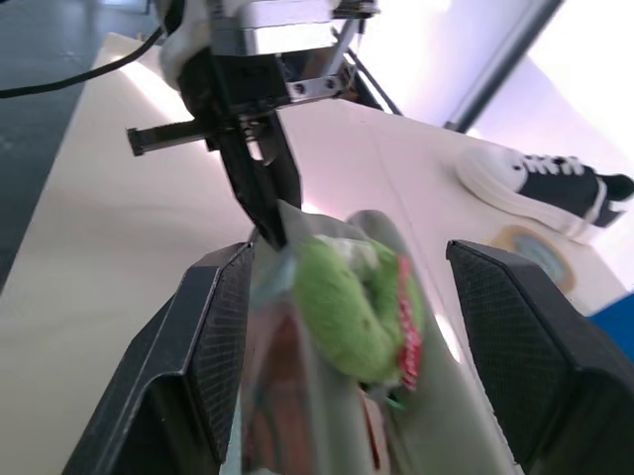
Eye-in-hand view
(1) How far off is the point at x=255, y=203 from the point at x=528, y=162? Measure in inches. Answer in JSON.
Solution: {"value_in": 22.8}
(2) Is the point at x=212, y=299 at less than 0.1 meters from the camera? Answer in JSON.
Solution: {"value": true}
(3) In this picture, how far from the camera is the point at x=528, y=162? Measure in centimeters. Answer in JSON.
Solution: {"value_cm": 63.2}
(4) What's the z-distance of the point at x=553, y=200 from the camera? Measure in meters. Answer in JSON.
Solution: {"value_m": 0.627}
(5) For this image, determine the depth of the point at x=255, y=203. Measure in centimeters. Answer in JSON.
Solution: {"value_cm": 21.0}
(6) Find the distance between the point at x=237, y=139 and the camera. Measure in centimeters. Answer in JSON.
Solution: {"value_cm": 20.3}
